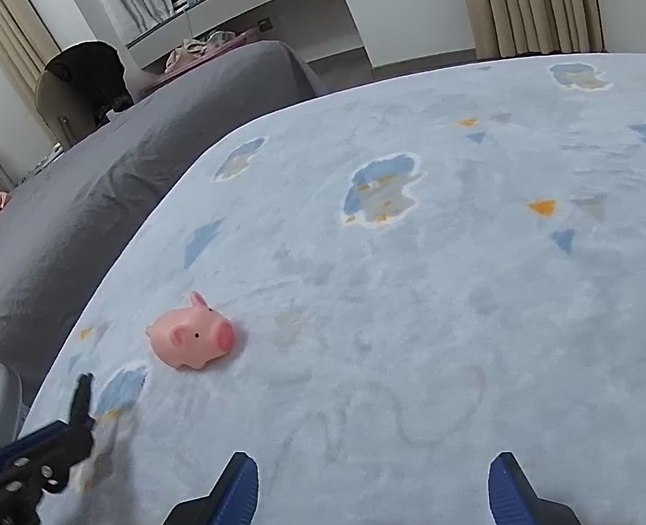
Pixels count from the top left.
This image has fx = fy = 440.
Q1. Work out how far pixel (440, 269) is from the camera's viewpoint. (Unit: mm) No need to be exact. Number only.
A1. 209

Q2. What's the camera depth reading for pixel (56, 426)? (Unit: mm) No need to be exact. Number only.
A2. 193

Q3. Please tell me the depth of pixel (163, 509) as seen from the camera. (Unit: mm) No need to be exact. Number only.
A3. 167

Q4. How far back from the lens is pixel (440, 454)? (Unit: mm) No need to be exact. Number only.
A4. 138

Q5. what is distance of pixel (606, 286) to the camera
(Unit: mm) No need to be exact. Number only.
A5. 161

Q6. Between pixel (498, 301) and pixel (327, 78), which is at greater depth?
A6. pixel (327, 78)

